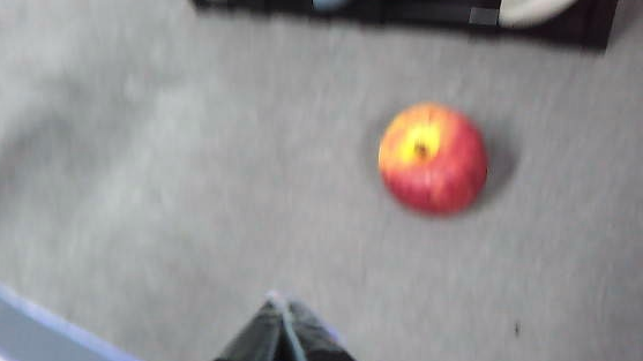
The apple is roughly 7 centimeters across.
